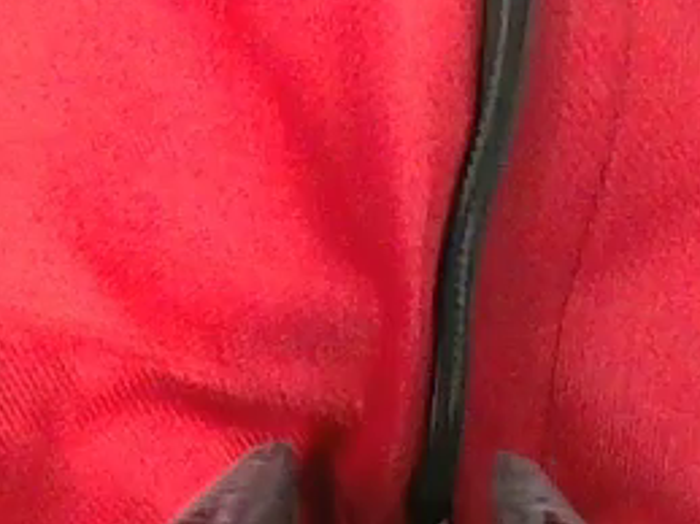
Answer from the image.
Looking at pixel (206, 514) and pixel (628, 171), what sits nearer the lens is pixel (206, 514).
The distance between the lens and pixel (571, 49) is 17.1 centimeters.
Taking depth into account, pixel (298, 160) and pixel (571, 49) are 4.3 centimeters apart.
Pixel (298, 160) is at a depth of 17.7 centimeters.
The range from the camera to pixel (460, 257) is 16.8 centimeters.
